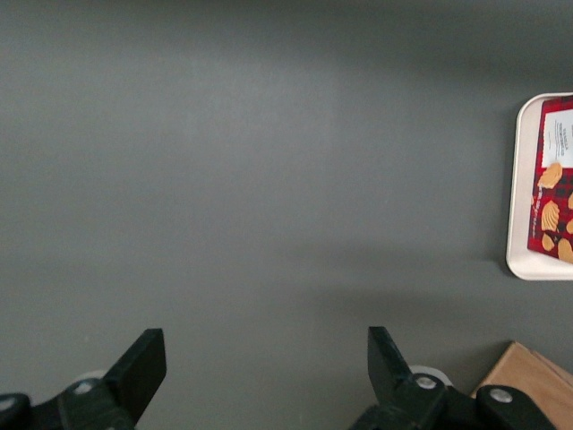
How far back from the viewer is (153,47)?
0.508 metres

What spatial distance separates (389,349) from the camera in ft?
0.406

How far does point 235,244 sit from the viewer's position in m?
0.546

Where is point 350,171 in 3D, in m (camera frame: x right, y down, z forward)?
(0.091, -0.072, 0.517)

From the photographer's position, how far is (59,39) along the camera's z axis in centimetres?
51.5

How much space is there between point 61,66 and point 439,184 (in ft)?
1.946

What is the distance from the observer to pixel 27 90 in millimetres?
530

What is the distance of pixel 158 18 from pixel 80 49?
0.421ft

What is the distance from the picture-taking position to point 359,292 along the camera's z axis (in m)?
0.546

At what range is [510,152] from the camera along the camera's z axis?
500 mm

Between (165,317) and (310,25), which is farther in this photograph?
(165,317)

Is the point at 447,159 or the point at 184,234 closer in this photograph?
the point at 447,159

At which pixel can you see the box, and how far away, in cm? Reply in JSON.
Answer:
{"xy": [555, 202], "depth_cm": 47.1}

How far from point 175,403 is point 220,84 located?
53.4 centimetres

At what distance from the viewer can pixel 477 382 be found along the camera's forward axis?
1.825 ft

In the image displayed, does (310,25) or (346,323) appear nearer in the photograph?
(310,25)

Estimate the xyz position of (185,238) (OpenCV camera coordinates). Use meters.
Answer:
(-0.164, 0.030, 0.550)

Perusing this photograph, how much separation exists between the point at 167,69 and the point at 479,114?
0.458 meters
